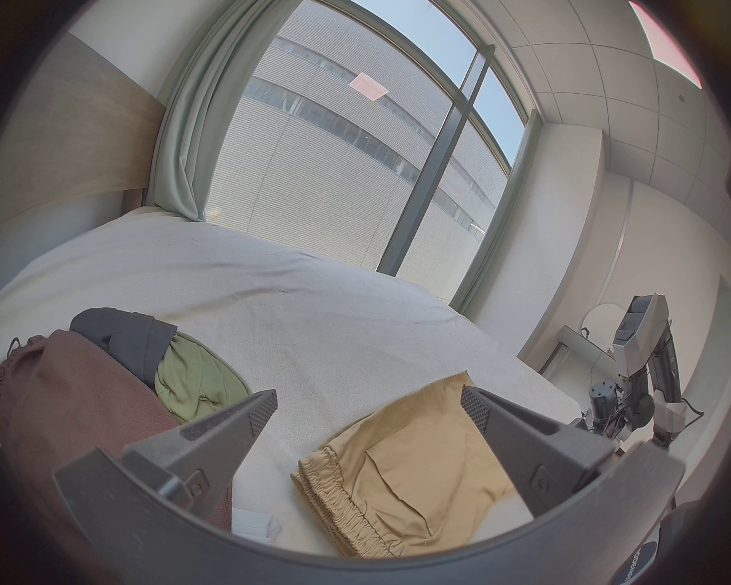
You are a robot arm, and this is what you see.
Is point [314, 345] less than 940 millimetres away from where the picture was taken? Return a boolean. true
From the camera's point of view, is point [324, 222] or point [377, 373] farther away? point [324, 222]
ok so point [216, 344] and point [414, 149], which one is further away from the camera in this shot point [414, 149]
